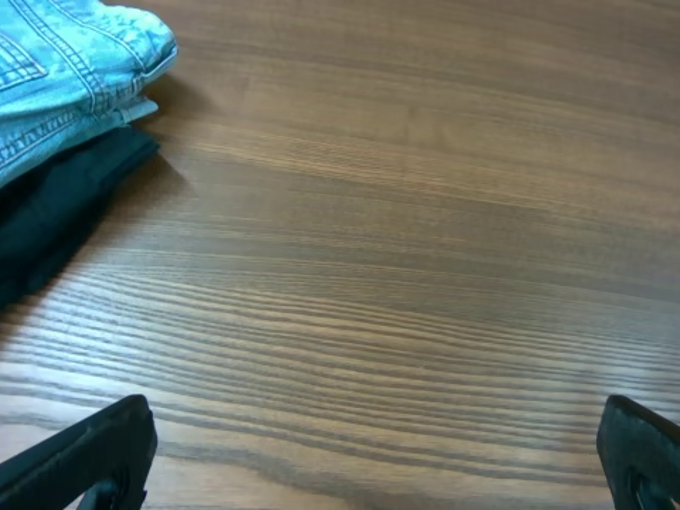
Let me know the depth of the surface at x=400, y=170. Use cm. 43.5 cm
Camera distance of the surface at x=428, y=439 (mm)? 336 mm
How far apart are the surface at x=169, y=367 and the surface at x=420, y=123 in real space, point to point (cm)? 31.9 cm
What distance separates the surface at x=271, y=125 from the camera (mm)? 440 mm
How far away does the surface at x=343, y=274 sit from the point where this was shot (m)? 0.384 m
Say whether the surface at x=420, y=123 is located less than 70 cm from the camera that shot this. yep
